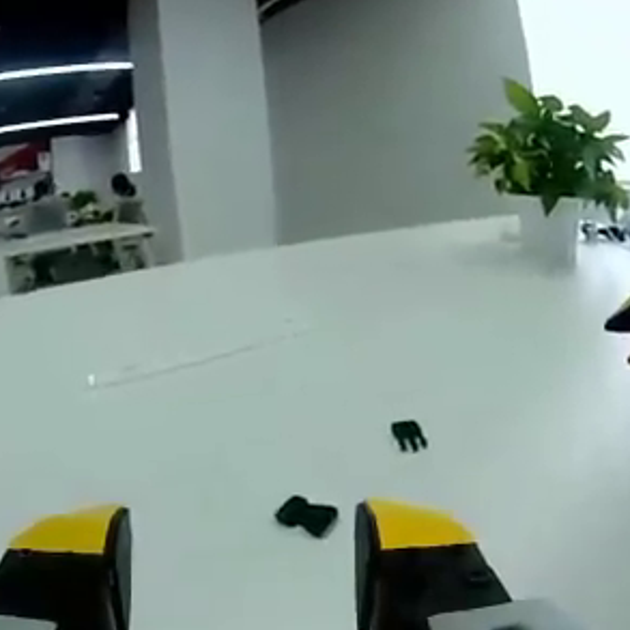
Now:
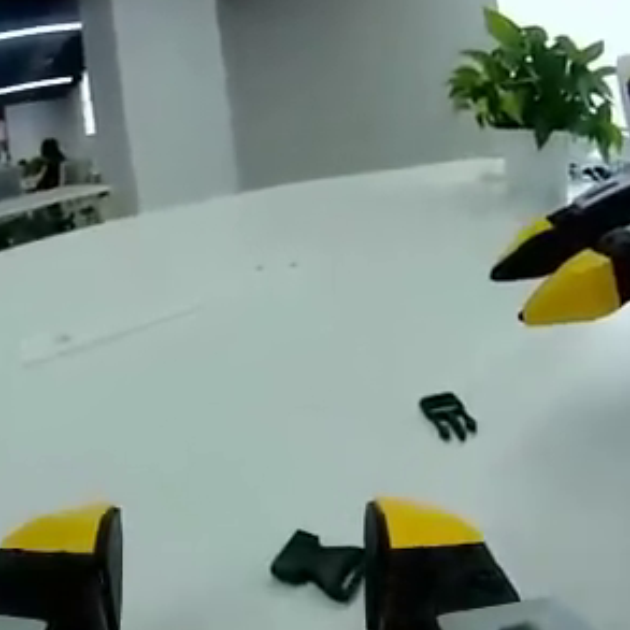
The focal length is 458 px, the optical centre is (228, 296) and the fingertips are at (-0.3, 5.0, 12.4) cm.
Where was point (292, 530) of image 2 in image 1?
[291, 496]
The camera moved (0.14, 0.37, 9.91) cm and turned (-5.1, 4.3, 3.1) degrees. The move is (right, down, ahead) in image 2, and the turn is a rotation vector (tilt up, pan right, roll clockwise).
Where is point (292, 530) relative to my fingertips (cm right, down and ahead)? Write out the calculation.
In image 1: (291, 496)
Lens distortion: large, but it has little effect on this depth
Without the rotation = (291, 496) rotated by (5.1, -4.3, -3.1) degrees = (264, 445)
Shift in y = 445 - 530 = -85 px
Pixels from centre = 445 - 296 = 149 px
Depth = (focal length × move down - pixels from centre × move ahead) / shift = (458 × 0.37 - 149 × 9.91) / (-85) = (169.46 - 1476.59) / (-85) = -1307.13 / (-85) = 15.4 cm
Right of the camera ≈ 2.4 cm
Down from the camera ≈ 8.7 cm
Offset = (right, down, depth) - fingertips = (2.4, 8.7, 15.4) - (-0.3, 5.0, 12.4) = (2.7, 3.7, 3.0) cm
Between the fingers? no
